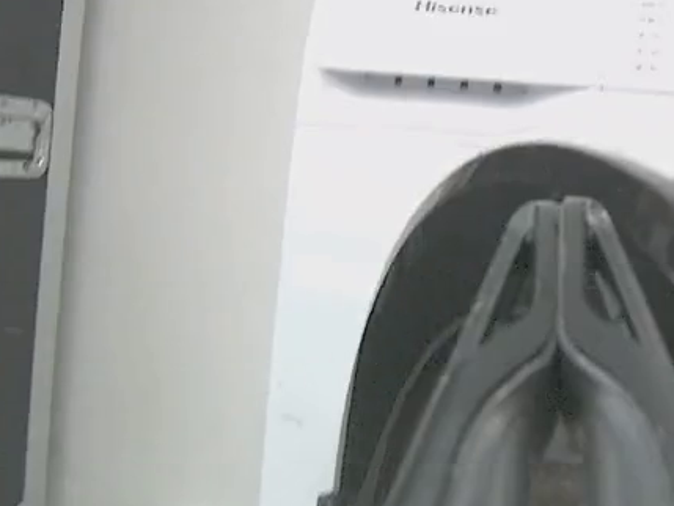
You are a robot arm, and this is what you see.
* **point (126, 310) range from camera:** 1.29 meters
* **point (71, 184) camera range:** 1.31 meters
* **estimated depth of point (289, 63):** 1.11 meters
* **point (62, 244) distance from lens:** 1.31 meters
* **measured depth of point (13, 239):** 1.22 meters
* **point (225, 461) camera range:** 1.23 meters
